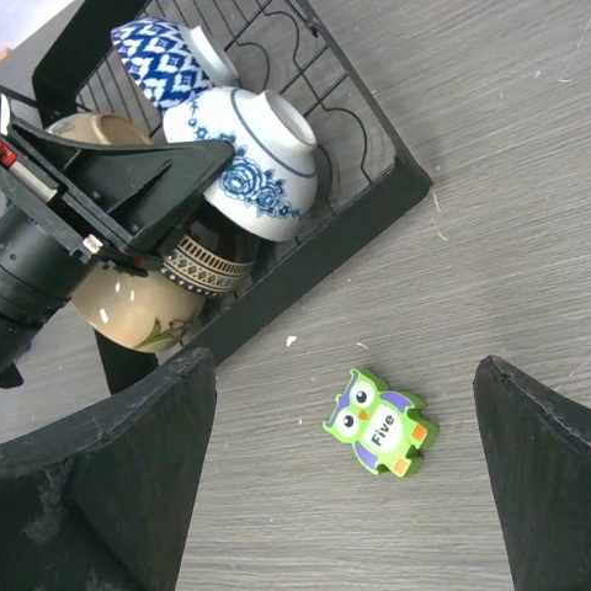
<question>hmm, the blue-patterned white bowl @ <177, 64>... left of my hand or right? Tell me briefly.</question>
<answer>From what I can see, left.</answer>
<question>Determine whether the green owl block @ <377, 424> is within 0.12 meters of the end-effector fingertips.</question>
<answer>no</answer>
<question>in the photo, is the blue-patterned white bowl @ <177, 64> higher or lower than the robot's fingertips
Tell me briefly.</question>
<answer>The blue-patterned white bowl @ <177, 64> is higher in the photo.</answer>
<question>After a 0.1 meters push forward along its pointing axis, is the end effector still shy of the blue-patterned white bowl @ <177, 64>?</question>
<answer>yes</answer>
